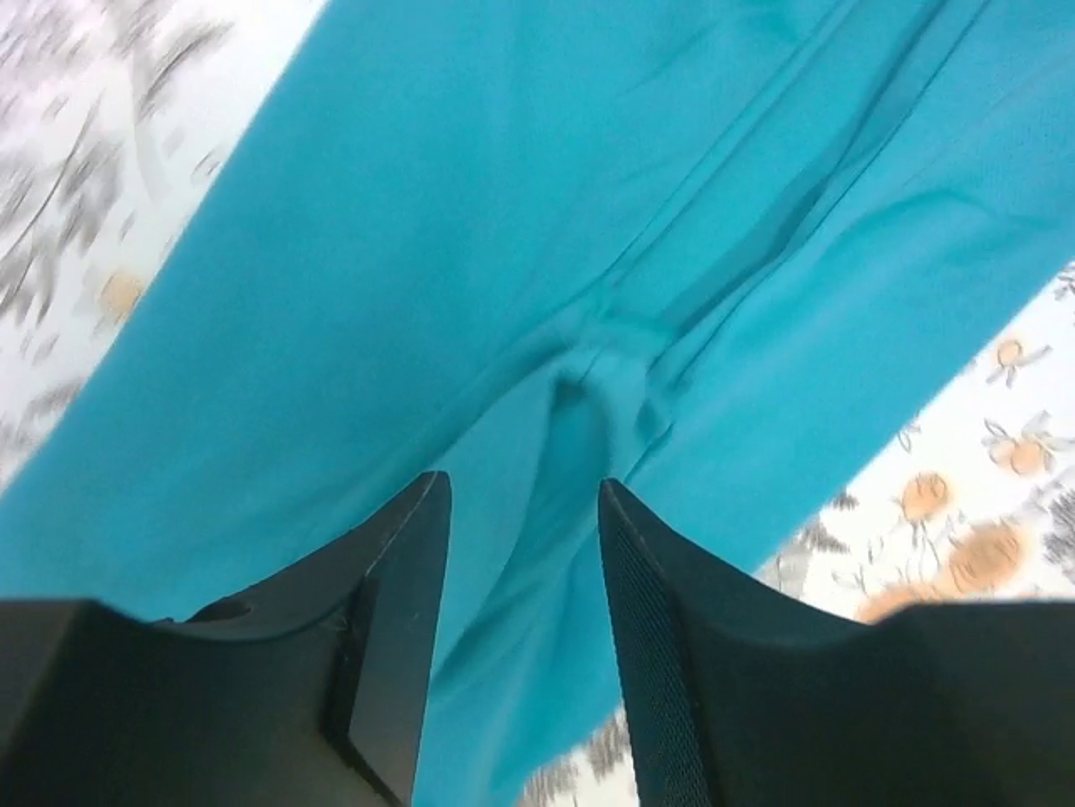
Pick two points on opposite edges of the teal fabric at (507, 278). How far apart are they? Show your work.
Real size ≈ 22.3 cm
Edge pixels: (261, 114), (831, 493)
Size in pixels = √((831 − 261)² + (493 − 114)²) = 685 px
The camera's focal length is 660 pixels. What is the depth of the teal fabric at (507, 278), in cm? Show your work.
Depth = focal length × real size ÷ size in pixels = 660 × 22.3 ÷ 685 = 21.5 cm
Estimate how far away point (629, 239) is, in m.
0.20
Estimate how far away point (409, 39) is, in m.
0.18
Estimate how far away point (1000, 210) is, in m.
0.21
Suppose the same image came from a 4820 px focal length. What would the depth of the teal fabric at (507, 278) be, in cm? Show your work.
Depth = focal length × real size ÷ size in pixels = 4820 × 22.3 ÷ 685 = 156.9 cm
